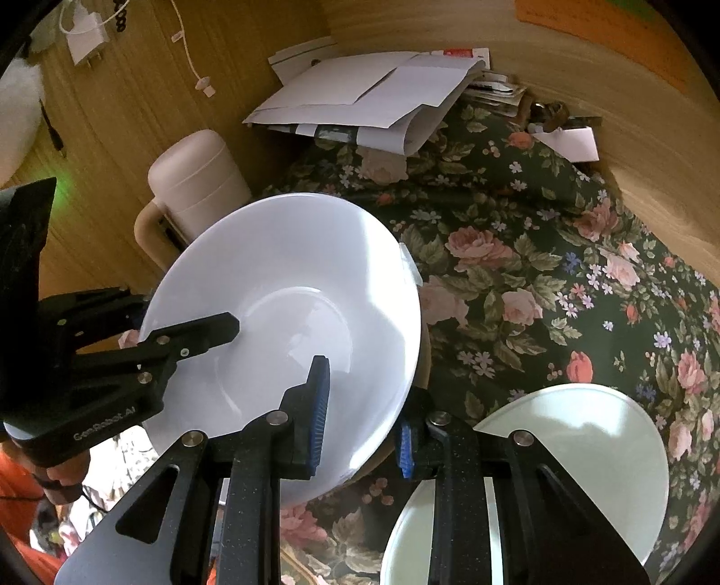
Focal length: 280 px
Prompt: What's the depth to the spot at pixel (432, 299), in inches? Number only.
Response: 8.2

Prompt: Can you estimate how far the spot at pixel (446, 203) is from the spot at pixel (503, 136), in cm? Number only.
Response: 9.7

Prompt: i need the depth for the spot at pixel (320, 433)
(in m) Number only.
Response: 0.083

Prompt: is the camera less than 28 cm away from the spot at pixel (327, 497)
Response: Yes

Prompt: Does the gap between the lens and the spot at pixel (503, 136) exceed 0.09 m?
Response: Yes

